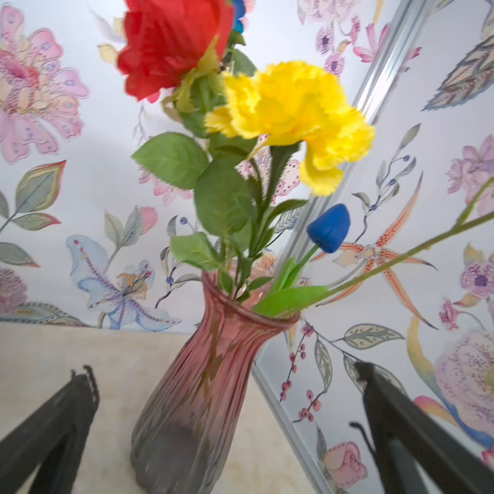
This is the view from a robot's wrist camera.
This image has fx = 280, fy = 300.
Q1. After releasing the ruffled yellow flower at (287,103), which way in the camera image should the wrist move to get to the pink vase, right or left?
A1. left

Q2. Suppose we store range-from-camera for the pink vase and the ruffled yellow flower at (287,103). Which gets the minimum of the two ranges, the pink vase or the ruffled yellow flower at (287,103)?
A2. the ruffled yellow flower

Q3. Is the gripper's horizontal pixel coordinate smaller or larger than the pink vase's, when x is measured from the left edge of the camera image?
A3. larger

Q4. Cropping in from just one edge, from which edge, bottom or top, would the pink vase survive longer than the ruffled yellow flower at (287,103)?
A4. top

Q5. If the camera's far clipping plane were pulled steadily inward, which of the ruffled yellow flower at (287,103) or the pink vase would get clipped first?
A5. the pink vase

